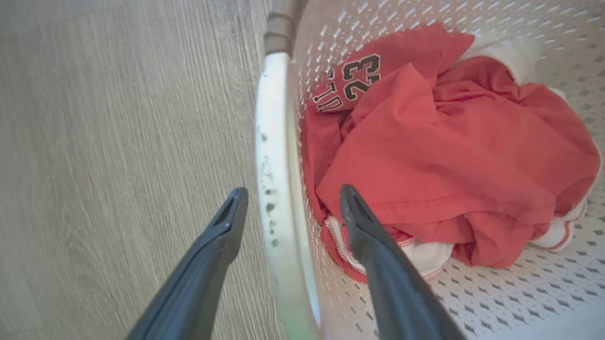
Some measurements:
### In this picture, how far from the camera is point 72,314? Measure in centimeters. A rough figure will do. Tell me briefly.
From the lens, point 72,314 is about 24 centimeters away.

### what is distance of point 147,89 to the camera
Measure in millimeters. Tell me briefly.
In this image, the depth of point 147,89 is roughly 252 millimeters.

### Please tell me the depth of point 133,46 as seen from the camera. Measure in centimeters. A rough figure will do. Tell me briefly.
The depth of point 133,46 is 25 centimeters.

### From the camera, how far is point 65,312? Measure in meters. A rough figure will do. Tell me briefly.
Point 65,312 appears at a camera distance of 0.24 meters.

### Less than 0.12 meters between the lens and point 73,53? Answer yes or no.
No

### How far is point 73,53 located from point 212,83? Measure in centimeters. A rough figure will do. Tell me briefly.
A straight line from point 73,53 to point 212,83 would be 16 centimeters long.

